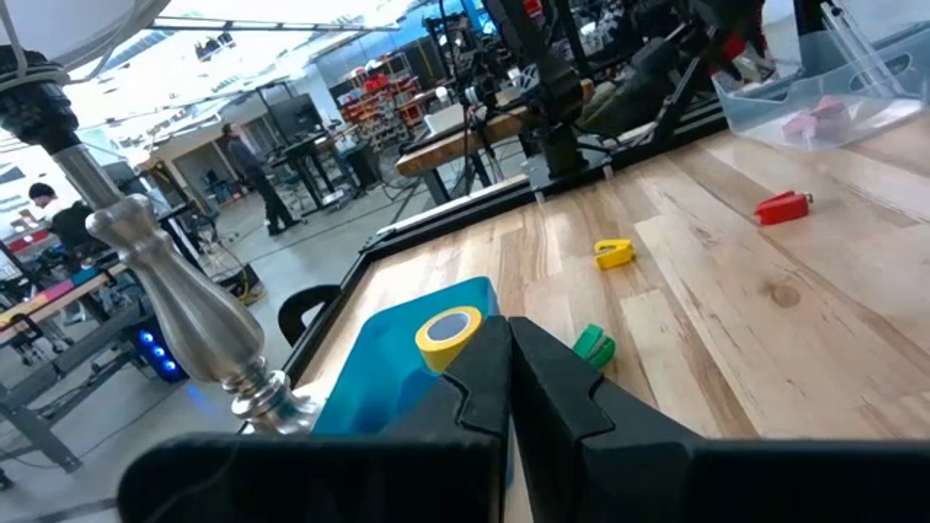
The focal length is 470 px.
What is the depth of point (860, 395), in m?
0.242
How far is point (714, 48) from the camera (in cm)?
53.2
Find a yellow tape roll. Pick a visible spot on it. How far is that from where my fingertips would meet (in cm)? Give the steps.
Where the fingertips would meet: at (512, 348), depth ≈ 11.0 cm
Yellow tape roll: at (443, 334), depth ≈ 40.5 cm
Forward = object depth - fingertip depth = 40.5 - 11.0 = 29.5 cm
Right of the fingertips ≈ -3.1 cm
Down from the fingertips ≈ 4.0 cm
Distance = sqrt(forward^2 + right^2 + down^2) = sqrt(29.5^2 + (-3.1)^2 + 4.0^2) = 29.9 cm
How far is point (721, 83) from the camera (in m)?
0.638
